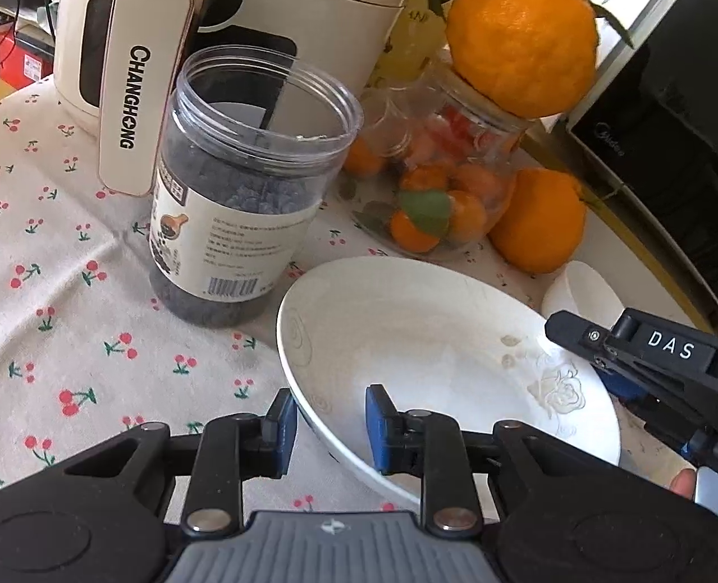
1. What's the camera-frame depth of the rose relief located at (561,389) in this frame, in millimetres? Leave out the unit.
188
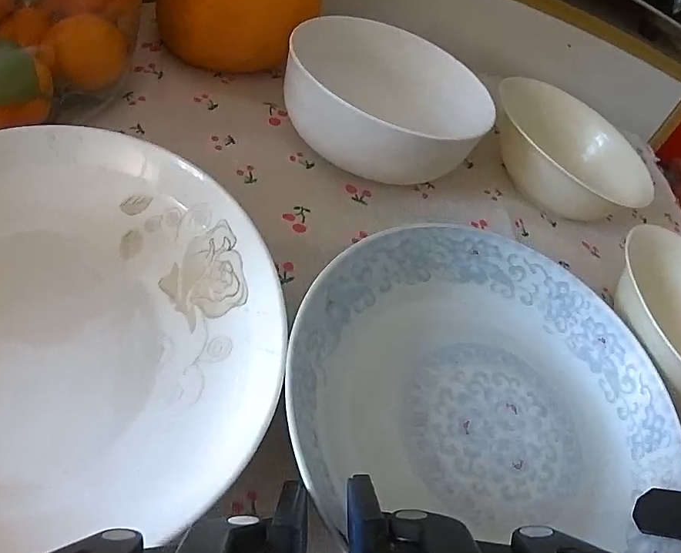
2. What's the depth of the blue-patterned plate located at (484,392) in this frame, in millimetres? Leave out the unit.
216
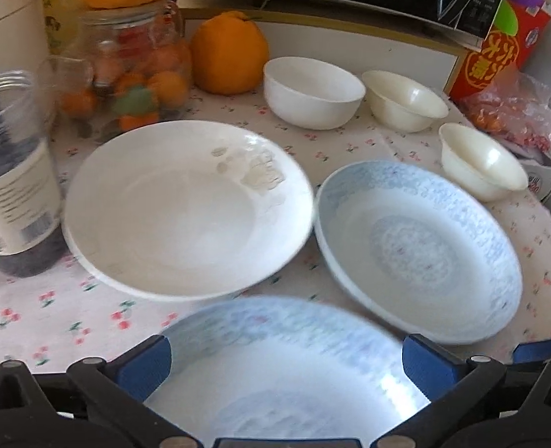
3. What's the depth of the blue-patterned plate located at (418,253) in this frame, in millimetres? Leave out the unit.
273
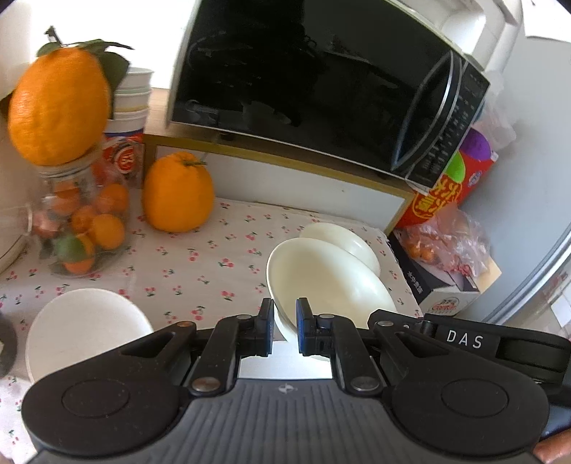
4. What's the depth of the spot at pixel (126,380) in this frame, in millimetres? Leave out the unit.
52
